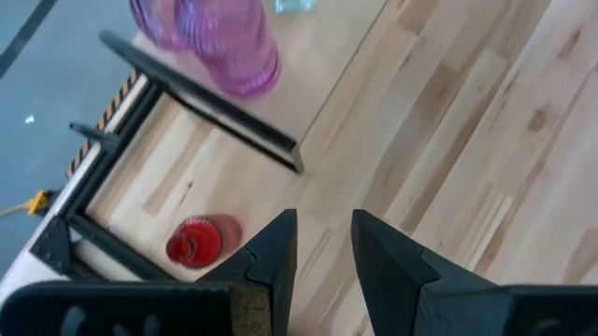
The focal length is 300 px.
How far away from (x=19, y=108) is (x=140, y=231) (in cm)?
147.2

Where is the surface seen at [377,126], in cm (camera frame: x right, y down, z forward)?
(10.7, -6.1, 42.0)

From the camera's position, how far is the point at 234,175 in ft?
1.395

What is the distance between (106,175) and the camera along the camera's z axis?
43.4 centimetres

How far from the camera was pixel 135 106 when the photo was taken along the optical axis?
426 mm

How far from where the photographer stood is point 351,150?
0.419m

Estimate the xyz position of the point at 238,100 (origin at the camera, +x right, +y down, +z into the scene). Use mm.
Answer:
(-57, -65, 278)

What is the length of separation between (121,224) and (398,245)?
45.3 cm

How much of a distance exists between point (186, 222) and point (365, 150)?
9.70 inches

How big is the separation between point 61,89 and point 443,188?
5.443 feet

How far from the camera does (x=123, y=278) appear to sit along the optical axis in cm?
41.5

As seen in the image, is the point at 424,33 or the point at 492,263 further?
the point at 424,33

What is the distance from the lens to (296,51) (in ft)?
0.932

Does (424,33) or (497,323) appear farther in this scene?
(424,33)

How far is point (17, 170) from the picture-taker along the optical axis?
1.336 metres

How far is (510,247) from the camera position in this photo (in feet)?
1.282

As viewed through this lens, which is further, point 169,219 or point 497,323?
point 169,219
